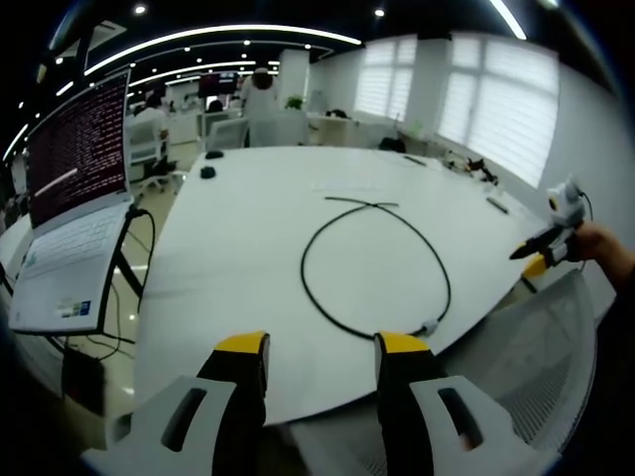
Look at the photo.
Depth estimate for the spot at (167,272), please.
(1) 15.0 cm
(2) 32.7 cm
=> 2
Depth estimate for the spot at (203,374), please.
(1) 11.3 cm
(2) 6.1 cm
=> 2
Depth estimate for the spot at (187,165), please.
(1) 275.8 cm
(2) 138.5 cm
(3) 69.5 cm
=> 1
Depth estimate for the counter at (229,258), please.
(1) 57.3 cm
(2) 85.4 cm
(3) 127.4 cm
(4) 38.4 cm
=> 4
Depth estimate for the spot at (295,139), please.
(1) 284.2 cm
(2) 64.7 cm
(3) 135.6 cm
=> 3
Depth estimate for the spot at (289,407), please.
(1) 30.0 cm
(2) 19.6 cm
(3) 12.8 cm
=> 2
